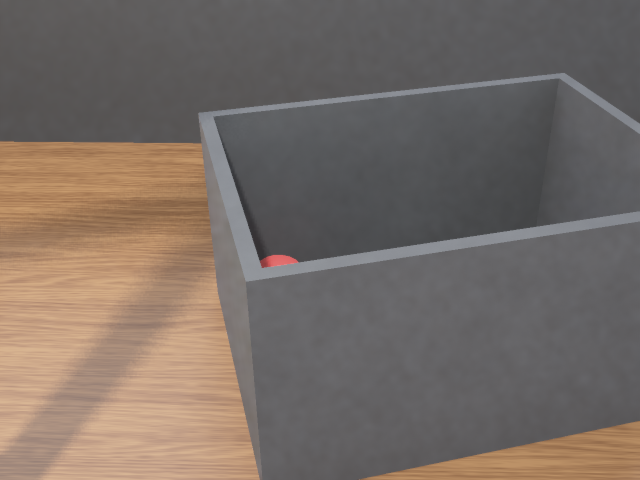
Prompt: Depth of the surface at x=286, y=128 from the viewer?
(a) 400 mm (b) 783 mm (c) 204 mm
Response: b

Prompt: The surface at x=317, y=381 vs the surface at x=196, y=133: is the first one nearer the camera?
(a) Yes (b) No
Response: a

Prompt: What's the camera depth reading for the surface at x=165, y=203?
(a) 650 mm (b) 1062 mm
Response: b

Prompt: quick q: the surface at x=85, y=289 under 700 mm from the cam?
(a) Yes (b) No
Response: b

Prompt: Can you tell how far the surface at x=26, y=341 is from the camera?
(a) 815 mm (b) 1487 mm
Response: a

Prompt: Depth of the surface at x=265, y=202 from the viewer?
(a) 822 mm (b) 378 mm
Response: a

